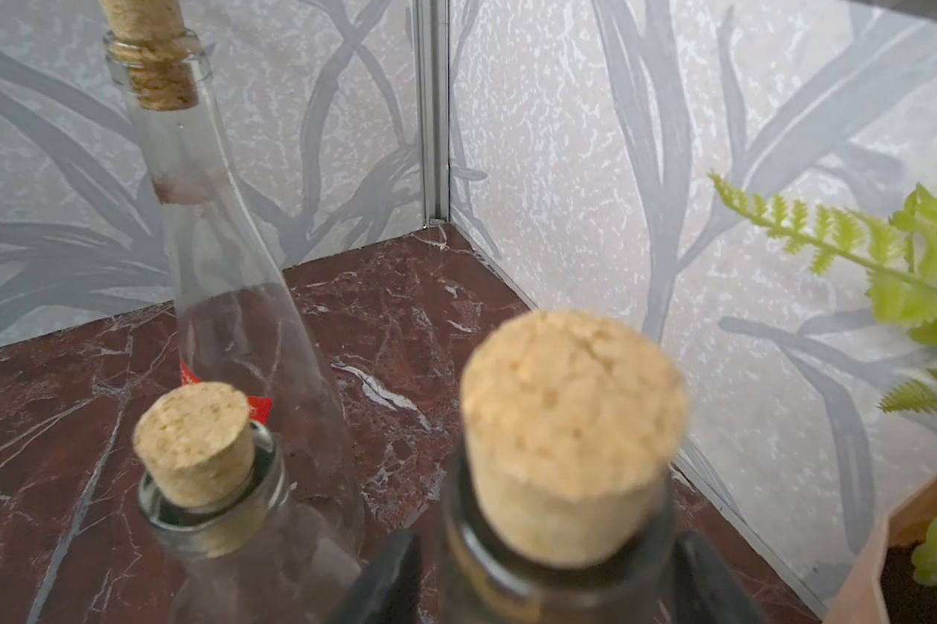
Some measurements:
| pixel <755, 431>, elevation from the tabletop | 2.5 inches |
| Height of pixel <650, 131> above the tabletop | 9.1 inches |
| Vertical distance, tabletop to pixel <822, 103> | 11.5 inches |
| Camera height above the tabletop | 14.8 inches |
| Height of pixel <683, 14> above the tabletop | 12.4 inches |
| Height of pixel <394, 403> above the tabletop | 0.0 inches |
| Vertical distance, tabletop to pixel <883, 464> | 4.4 inches |
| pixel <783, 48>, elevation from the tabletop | 12.3 inches |
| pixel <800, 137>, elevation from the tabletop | 10.7 inches |
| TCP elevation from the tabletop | 11.0 inches |
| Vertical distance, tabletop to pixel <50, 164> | 4.9 inches |
